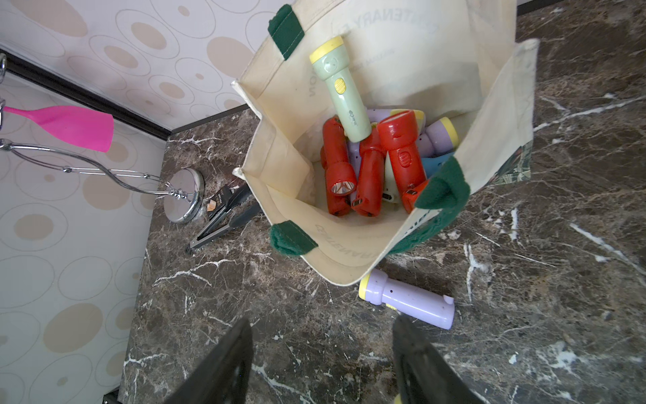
What's the depth to the tote bag at pixel (279, 140)?
26.1 cm.
Estimate how far from the lens the spot at pixel (53, 31) is.
45.1 cm.
Is the spot at pixel (212, 24) at less than 30 cm from the camera? Write 1 for yes and 0 for no.
0
Depth reading at the spot at pixel (206, 226)?
54.0 cm.
Seen from the camera, which is farther off, the spot at pixel (517, 174) or the spot at pixel (169, 354)?
The spot at pixel (169, 354).
Estimate the distance from the camera to the spot at pixel (325, 21).
26.8 cm.
camera to the spot at pixel (469, 216) distance pls
32.2 cm.
